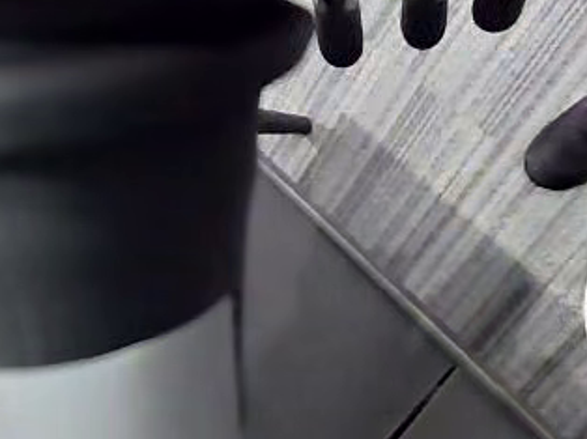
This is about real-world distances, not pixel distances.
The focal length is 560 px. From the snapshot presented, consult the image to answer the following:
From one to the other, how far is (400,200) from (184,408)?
637 mm

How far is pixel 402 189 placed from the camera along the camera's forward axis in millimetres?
682

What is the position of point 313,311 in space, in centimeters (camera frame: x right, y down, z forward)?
(1.4, 5.7, 36.6)

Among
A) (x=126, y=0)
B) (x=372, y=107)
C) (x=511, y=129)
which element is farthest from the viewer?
(x=372, y=107)

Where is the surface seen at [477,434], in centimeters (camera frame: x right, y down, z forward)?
(11.4, 13.2, 35.2)

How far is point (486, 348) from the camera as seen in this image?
652mm

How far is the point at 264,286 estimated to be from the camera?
36.0cm

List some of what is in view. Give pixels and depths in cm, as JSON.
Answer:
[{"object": "dark panel", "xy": [357, 402], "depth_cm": 32.1}]

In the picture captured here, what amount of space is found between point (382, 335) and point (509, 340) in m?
0.318

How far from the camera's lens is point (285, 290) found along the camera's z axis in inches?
14.41

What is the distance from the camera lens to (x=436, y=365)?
1.284ft

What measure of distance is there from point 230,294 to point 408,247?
63.9 cm

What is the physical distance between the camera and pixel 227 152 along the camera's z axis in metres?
0.059

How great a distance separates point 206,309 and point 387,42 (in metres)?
0.649

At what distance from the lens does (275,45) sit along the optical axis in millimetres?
60

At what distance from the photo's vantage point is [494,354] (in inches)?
25.46

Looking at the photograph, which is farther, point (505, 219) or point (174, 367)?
point (505, 219)

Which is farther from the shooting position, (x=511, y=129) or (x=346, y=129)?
(x=346, y=129)
